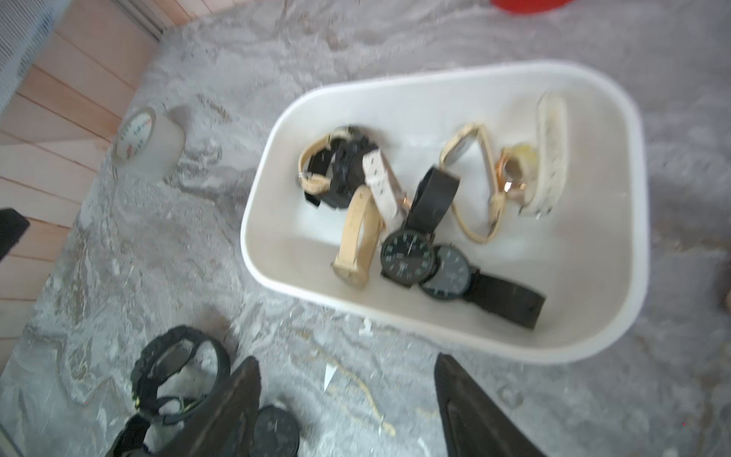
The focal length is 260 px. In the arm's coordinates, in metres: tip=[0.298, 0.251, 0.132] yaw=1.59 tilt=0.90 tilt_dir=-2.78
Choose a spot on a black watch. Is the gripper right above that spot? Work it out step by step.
Black watch: at (455, 281)
Where the gripper would land: (412, 350)
Error right in the image: about 0.038 m
Error up in the image: about 0.045 m
Image right, in the arm's axes = (cos(yaw), sin(yaw)) = (cos(1.59), sin(1.59)) = (-0.019, 1.000)
Image up, in the arm's axes = (-sin(yaw), cos(yaw)) = (-1.000, -0.019)
Move = error right * image right + error up * image up = 0.038 * (-0.019, 1.000) + 0.045 * (-1.000, -0.019) = (-0.046, 0.037) m
Goal = tip + move = (0.298, 0.251) + (-0.046, 0.037) = (0.252, 0.288) m
Distance to move = sqrt((-0.046)^2 + 0.037^2) = 0.059 m
Lined up (within 0.02 m)? 0.059 >= 0.02, so no
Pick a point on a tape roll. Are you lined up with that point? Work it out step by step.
Tape roll: at (150, 138)
Where the gripper would land: (412, 350)
Error right in the image: about -0.338 m
Error up in the image: about 0.248 m
Image right, in the arm's axes = (cos(yaw), sin(yaw)) = (cos(1.59), sin(1.59)) = (-0.019, 1.000)
Image up, in the arm's axes = (-sin(yaw), cos(yaw)) = (-1.000, -0.019)
Move = error right * image right + error up * image up = -0.338 * (-0.019, 1.000) + 0.248 * (-1.000, -0.019) = (-0.242, -0.343) m
Goal = tip + move = (0.298, 0.251) + (-0.242, -0.343) = (0.056, -0.092) m
Distance to move = sqrt((-0.242)^2 + (-0.343)^2) = 0.420 m
Lined up (within 0.02 m)? 0.420 >= 0.02, so no
